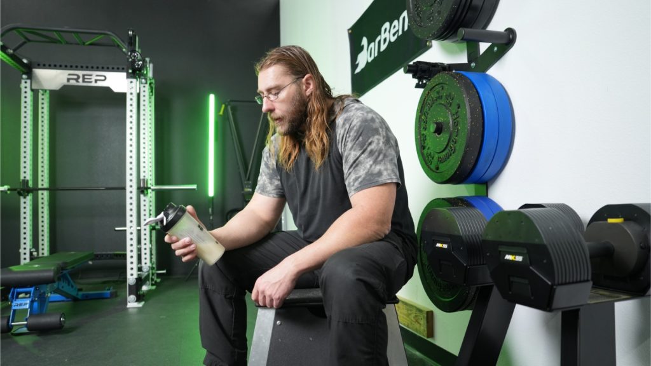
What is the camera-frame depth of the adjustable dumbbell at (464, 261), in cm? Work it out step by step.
Edge pixels: (459, 196), (459, 311)
Physical size across the line of sight ~ 27.9 cm
Size in the image = 311 - 196 = 115 px
Focal length ~ 410 px
Depth = focal length * physical size / size in the image = 410 * 27.9 / 115 = 99.5 cm
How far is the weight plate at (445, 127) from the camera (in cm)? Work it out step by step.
Edge pixels: (448, 71), (448, 184)
Physical size across the line of sight ~ 32.3 cm
Size in the image = 184 - 71 = 113 px
Depth = focal length * physical size / size in the image = 410 * 32.3 / 113 = 117.2 cm
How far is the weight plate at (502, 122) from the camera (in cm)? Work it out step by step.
Edge pixels: (496, 79), (490, 182)
Physical size across the line of sight ~ 29.2 cm
Size in the image = sqrt((496 - 490)**2 + (182 - 79)**2) = 103 px
Depth = focal length * physical size / size in the image = 410 * 29.2 / 103 = 116.2 cm
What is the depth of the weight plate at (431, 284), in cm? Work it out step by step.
Edge pixels: (443, 198), (448, 313)
Physical size across the line of sight ~ 34.7 cm
Size in the image = sqrt((448 - 443)**2 + (313 - 198)**2) = 115 px
Depth = focal length * physical size / size in the image = 410 * 34.7 / 115 = 123.7 cm
